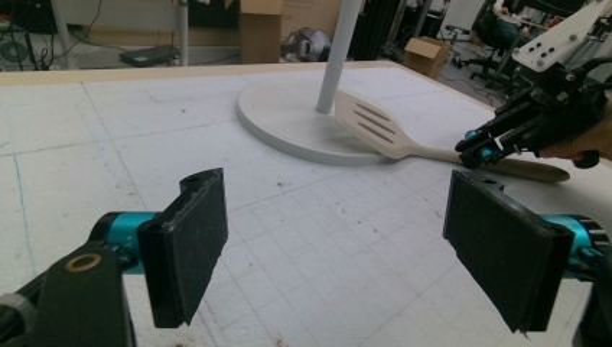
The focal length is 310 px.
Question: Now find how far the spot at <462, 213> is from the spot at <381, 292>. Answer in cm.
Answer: 12.8cm.

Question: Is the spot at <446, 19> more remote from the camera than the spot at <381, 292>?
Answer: Yes.

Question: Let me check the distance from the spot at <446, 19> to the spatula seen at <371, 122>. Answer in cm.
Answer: 435.5cm.

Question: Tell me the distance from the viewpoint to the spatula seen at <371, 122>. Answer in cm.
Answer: 34.4cm.

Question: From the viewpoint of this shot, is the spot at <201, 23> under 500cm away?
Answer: Yes.

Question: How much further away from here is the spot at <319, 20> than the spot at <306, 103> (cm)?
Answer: 258.9cm.

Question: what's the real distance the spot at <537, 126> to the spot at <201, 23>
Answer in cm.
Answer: 255.1cm.

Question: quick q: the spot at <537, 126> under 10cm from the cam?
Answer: No.

